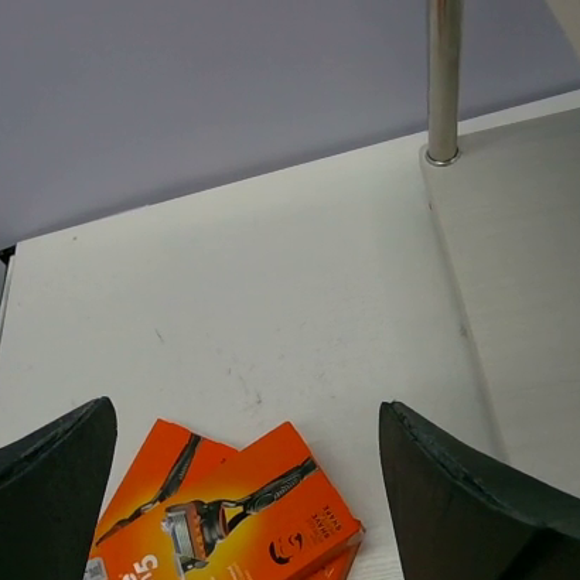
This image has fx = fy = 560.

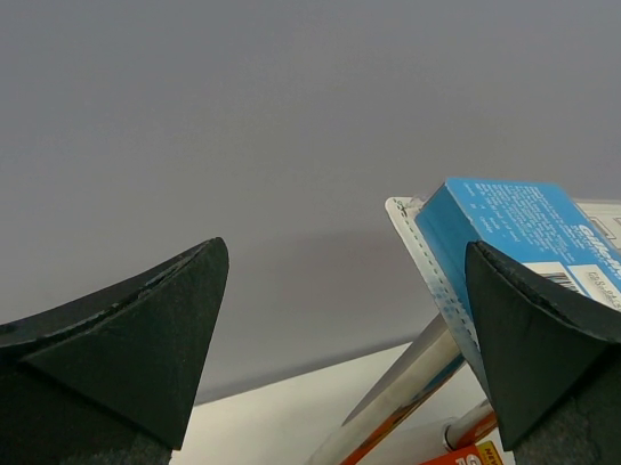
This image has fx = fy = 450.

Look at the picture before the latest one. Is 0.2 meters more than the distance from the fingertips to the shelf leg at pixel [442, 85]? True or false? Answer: false
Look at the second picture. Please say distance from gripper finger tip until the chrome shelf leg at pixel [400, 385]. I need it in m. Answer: approx. 0.118 meters
